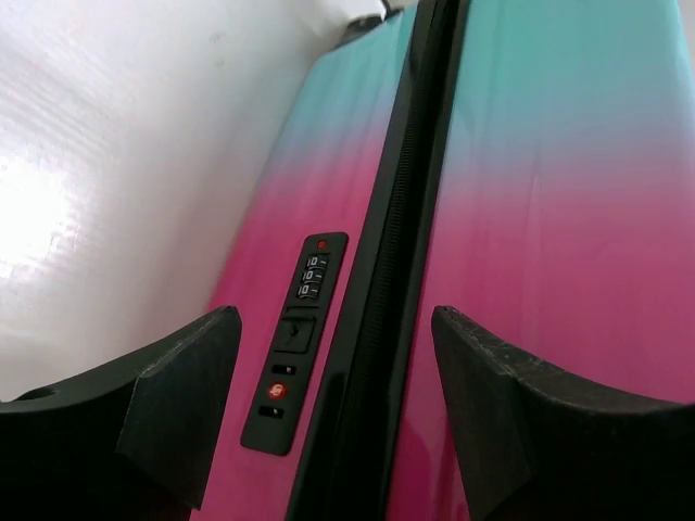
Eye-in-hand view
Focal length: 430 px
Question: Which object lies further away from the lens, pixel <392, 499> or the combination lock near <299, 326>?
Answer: Of pixel <392, 499> and the combination lock near <299, 326>, the more distant from the viewpoint is the combination lock near <299, 326>.

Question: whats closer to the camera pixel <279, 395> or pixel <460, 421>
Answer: Comparing how far pixel <279, 395> and pixel <460, 421> are from the camera, the nearer is pixel <460, 421>.

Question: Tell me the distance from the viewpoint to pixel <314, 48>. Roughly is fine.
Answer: Pixel <314, 48> appears at a camera distance of 37 cm.

